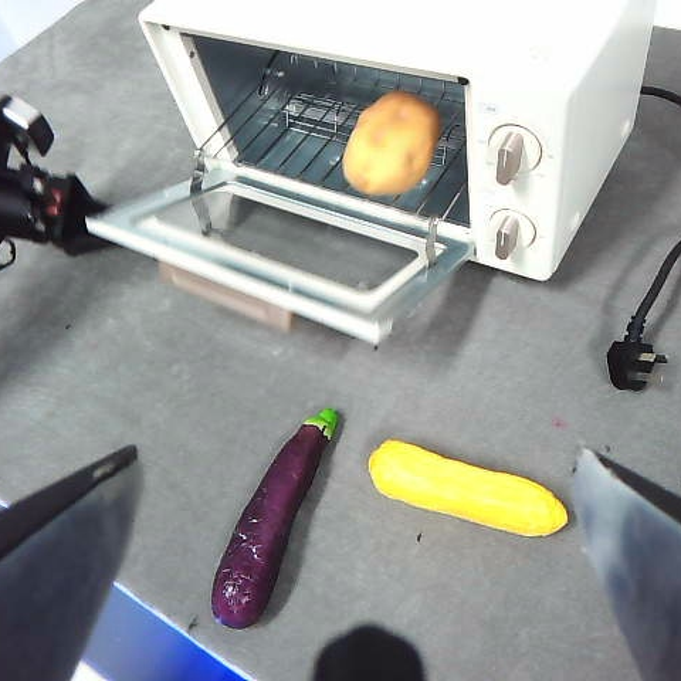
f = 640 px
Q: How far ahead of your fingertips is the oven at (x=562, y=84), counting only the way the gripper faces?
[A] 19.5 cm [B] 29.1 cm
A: [B] 29.1 cm
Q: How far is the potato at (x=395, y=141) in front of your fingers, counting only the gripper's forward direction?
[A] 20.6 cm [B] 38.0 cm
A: [B] 38.0 cm
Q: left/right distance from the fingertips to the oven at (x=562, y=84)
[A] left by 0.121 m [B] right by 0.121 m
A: [B] right by 0.121 m
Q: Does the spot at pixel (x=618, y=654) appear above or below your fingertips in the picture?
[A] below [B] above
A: [A] below
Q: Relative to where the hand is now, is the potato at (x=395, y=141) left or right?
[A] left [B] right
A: [B] right
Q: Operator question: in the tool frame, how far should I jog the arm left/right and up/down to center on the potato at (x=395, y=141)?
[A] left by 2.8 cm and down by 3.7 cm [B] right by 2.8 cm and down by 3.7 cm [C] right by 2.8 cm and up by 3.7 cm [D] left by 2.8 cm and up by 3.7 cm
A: [C] right by 2.8 cm and up by 3.7 cm
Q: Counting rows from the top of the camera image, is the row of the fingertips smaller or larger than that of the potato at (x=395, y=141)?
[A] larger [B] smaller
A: [A] larger
